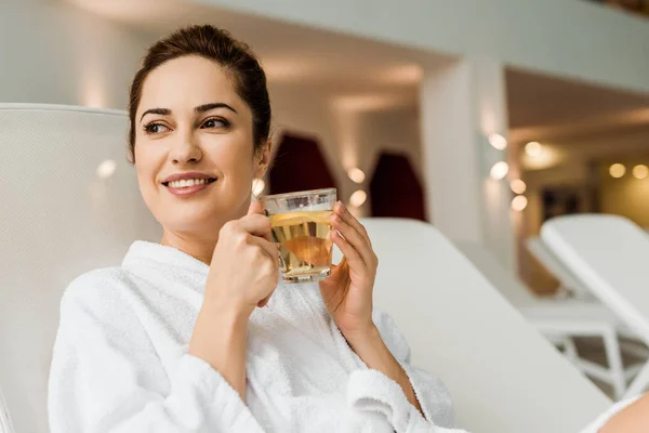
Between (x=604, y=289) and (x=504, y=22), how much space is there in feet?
16.3

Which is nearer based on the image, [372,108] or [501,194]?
[501,194]

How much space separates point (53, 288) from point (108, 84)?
12.8 ft

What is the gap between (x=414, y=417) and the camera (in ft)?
3.41

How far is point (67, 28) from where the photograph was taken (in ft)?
14.6

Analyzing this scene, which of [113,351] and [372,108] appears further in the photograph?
[372,108]

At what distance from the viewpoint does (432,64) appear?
6500 millimetres

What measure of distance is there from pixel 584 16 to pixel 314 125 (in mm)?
2941

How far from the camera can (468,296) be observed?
5.77ft

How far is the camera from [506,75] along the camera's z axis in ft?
24.0

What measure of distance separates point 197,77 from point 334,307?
1.31 ft

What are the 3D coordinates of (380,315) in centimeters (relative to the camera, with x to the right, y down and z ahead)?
(10, 17, 132)

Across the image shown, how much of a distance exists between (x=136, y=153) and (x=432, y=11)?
5276 mm

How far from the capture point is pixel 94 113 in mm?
1270

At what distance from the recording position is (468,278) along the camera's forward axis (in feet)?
5.91

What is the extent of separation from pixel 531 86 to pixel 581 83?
1.63ft

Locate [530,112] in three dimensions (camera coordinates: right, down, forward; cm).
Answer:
(258, -131, 945)

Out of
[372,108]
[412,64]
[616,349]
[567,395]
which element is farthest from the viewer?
[372,108]

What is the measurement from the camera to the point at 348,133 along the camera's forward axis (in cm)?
855

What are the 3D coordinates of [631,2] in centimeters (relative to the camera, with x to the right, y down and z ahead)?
(345, -241, 849)

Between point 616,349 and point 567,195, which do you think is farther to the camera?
point 567,195

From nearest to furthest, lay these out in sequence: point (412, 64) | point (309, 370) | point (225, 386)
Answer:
point (225, 386)
point (309, 370)
point (412, 64)

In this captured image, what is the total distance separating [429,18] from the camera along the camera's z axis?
5.98m
